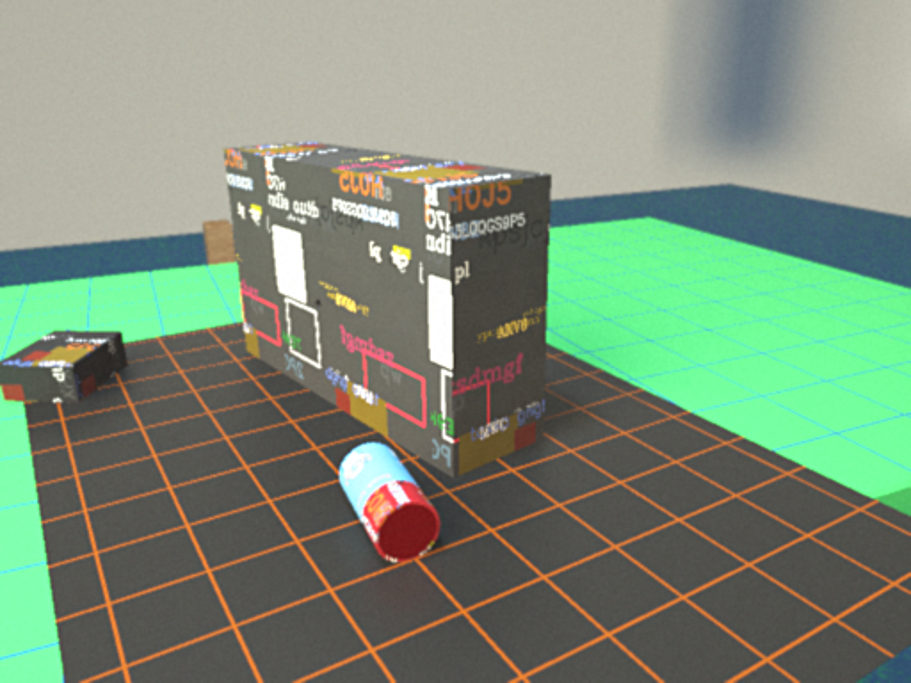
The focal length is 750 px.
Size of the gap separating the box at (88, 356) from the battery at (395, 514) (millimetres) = 194mm
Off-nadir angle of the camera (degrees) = 70 deg
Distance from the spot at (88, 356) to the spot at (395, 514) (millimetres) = 250mm
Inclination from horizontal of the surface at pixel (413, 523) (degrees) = 90 deg
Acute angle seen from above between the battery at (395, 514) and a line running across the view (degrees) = 67 deg
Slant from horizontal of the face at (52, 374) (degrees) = 88 deg
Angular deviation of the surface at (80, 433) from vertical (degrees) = 90 deg
